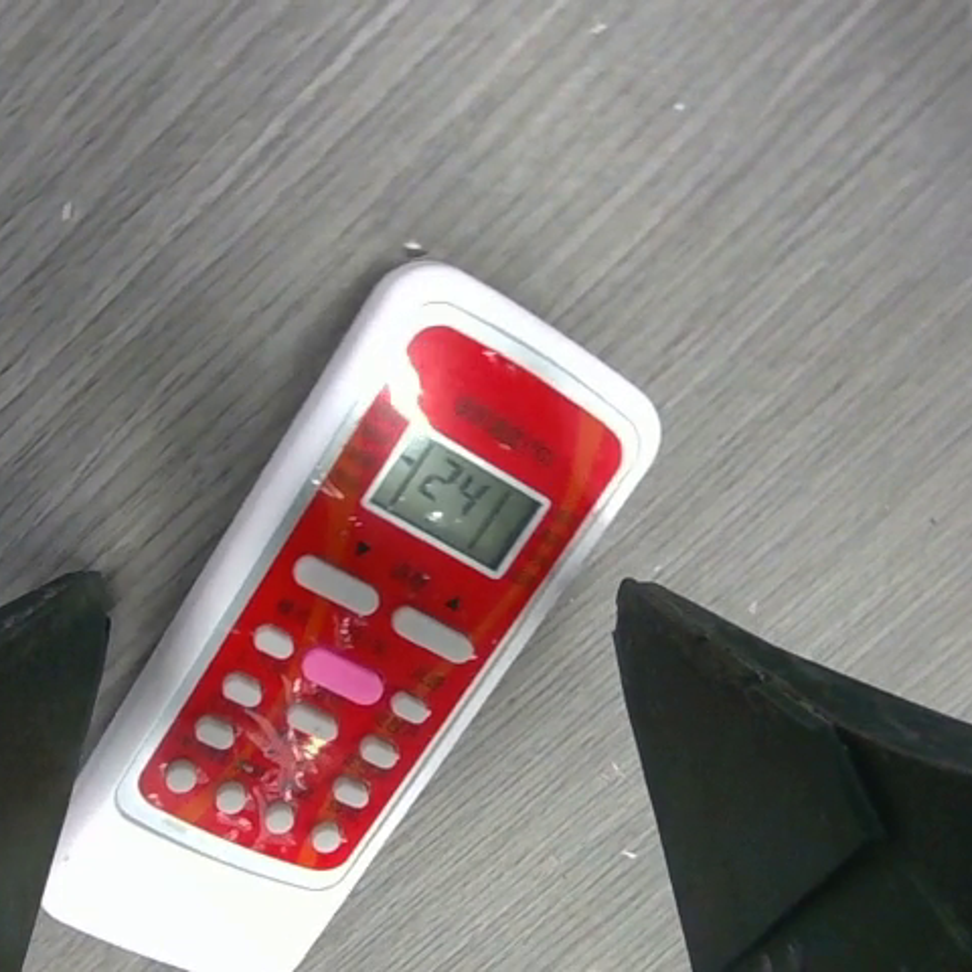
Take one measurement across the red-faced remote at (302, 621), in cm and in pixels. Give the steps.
Real size ~ 5.4 cm
Opposite edges: (208, 563), (468, 724)
Size in the image = sqrt((468 - 208)**2 + (724 - 563)**2) = 306 px
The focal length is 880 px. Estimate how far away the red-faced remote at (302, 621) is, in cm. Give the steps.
Depth = focal length * real size / size in the image = 880 * 5.4 / 306 = 15.5 cm
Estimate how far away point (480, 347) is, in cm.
13.4
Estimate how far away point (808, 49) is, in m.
0.144
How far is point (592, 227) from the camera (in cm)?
14.7
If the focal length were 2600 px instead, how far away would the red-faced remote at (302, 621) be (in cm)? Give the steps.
Depth = focal length * real size / size in the image = 2600 * 5.4 / 306 = 45.9 cm
